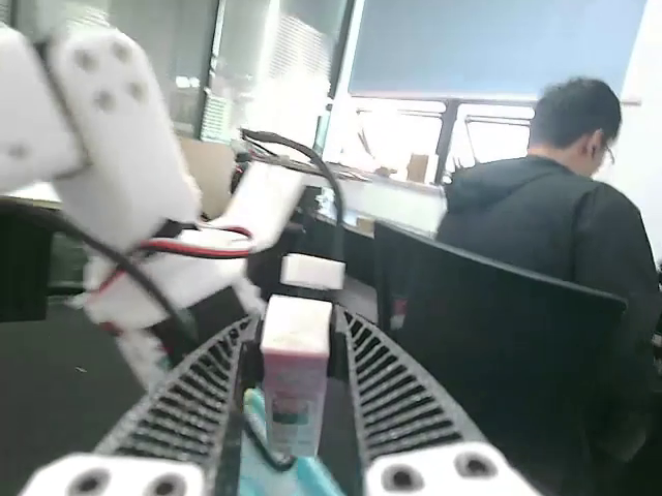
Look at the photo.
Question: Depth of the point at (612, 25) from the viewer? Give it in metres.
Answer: ~2.24 m

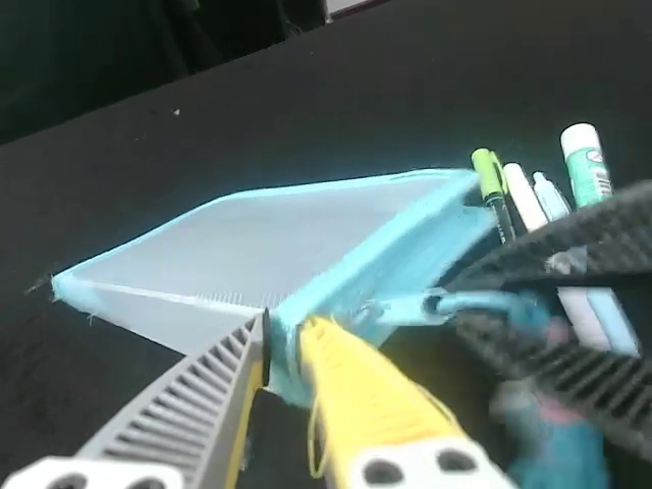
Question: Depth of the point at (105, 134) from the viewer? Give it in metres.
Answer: ~0.47 m

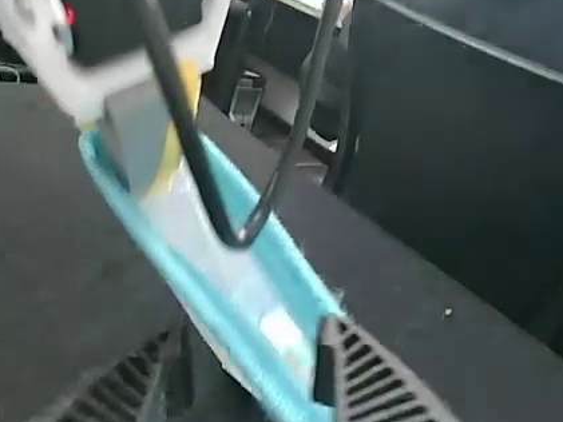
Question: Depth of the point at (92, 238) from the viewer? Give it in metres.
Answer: ~0.41 m

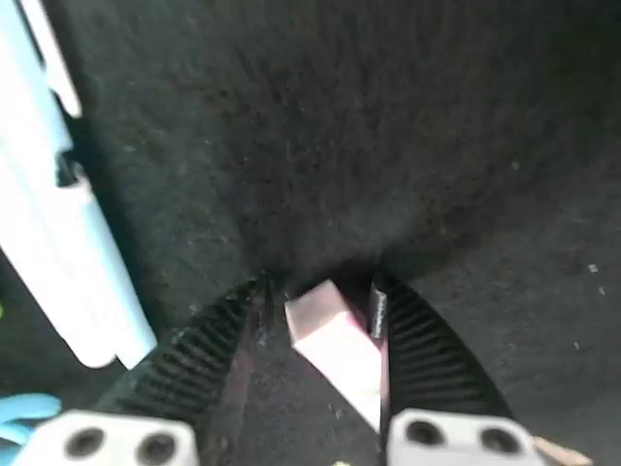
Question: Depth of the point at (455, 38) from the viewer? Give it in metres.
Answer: ~0.09 m

